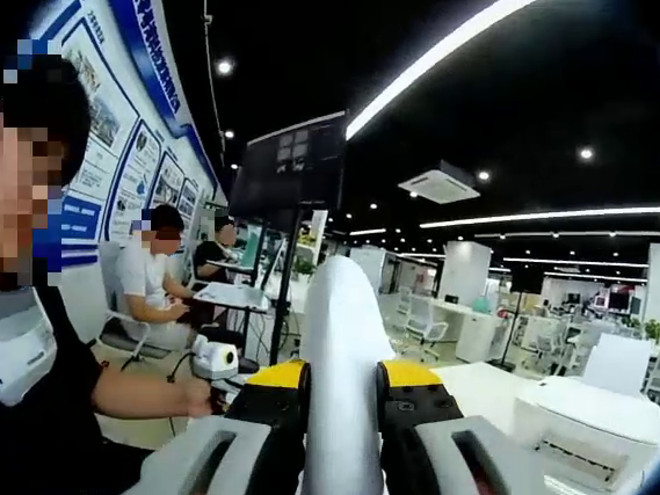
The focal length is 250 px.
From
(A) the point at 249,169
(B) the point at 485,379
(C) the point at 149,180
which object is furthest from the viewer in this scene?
(C) the point at 149,180

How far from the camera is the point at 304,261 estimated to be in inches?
135.34

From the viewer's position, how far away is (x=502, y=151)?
238.3 cm

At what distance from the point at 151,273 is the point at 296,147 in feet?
3.361

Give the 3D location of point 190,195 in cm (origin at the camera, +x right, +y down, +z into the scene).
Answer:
(-236.5, -88.6, 359.9)

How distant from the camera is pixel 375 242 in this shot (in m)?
5.431

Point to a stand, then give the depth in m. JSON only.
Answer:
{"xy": [284, 277], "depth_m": 0.990}

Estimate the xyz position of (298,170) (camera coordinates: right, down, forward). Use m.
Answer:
(-0.117, -0.282, 0.868)

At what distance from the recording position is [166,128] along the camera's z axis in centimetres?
192.5

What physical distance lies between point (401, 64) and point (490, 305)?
3942 mm

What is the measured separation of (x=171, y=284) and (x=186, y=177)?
2423 millimetres

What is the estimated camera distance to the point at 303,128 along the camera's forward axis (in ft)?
2.834

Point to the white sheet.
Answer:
[342,376]

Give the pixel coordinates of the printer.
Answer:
[594, 422]

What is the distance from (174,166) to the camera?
8.317 feet

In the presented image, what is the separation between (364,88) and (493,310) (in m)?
4.048

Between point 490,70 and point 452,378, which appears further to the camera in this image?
point 490,70

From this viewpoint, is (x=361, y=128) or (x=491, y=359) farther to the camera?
(x=491, y=359)

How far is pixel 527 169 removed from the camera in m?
2.477

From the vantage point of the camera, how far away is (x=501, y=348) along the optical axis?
3106 mm
